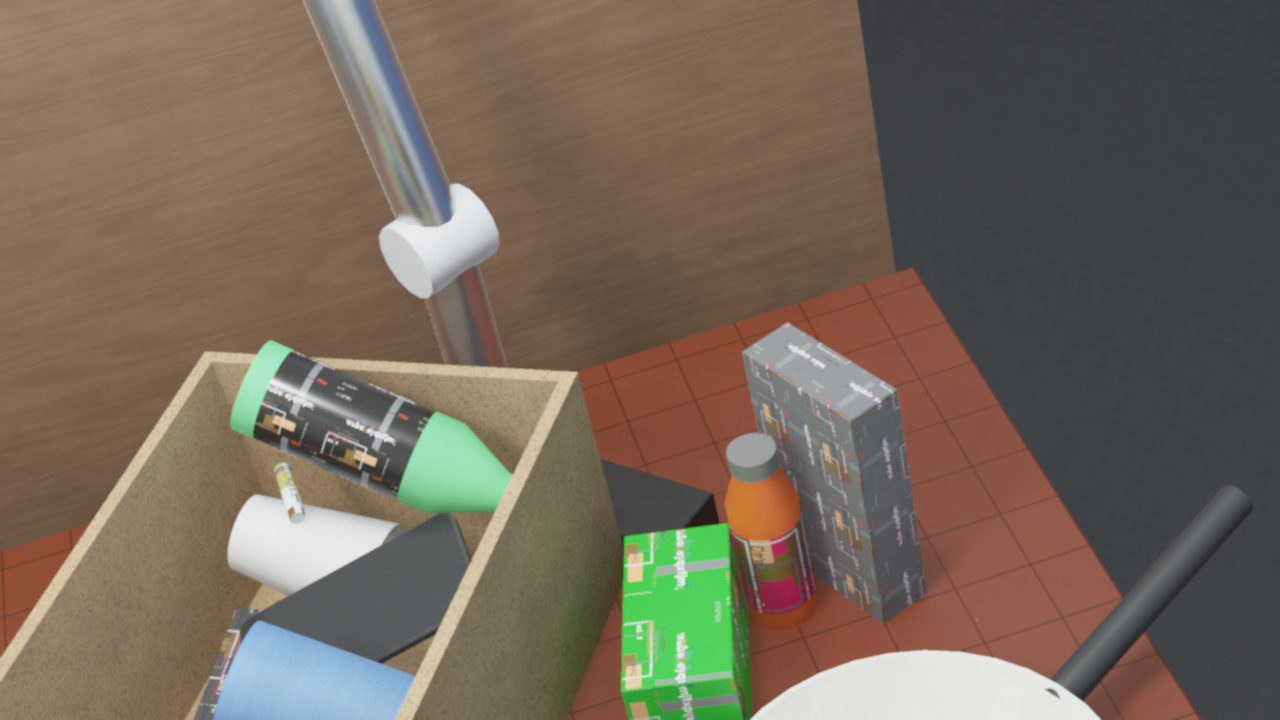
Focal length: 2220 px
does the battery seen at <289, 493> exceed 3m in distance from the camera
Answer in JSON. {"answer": false}
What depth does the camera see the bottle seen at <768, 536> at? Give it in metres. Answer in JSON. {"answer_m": 1.34}
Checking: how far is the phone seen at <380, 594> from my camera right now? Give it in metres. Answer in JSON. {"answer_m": 1.34}
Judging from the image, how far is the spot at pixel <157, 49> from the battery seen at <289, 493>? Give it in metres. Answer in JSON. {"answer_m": 0.33}
